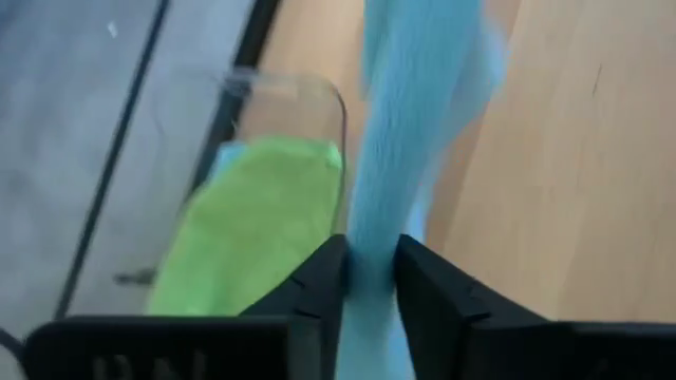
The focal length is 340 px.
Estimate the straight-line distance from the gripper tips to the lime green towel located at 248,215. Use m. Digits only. 0.212
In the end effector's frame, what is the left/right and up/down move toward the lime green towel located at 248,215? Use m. 0.092 left, 0.066 down
